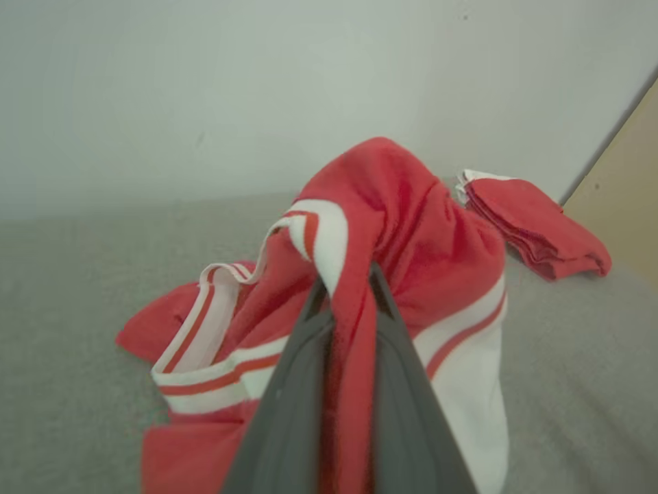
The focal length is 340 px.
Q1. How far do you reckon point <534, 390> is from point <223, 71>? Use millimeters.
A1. about 437 millimeters

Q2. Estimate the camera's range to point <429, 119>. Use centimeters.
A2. about 59.2 centimeters

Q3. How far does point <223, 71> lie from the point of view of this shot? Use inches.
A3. about 15.3 inches

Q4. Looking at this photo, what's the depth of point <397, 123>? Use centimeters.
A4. about 56.5 centimeters

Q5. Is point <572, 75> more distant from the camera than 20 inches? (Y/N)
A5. Y

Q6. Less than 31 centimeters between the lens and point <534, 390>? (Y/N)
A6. Y

